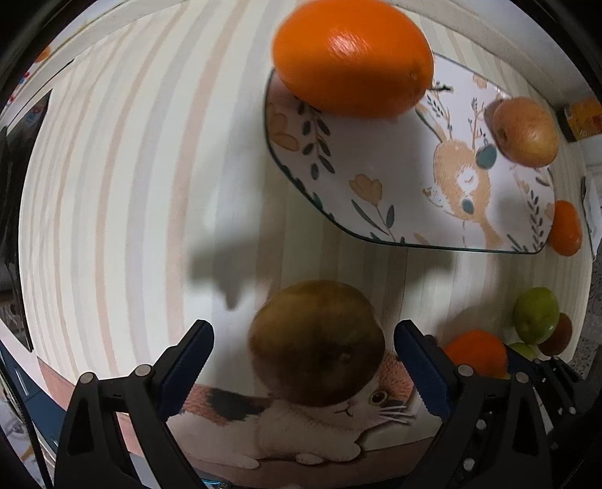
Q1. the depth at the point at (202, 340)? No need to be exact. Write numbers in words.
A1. ten centimetres

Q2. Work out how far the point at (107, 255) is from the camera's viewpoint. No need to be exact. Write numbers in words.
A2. thirteen centimetres

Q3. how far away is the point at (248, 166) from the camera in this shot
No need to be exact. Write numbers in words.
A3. fourteen centimetres

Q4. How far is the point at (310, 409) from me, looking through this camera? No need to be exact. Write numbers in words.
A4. fifteen centimetres

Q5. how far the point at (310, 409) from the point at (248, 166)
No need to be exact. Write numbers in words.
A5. eighteen centimetres

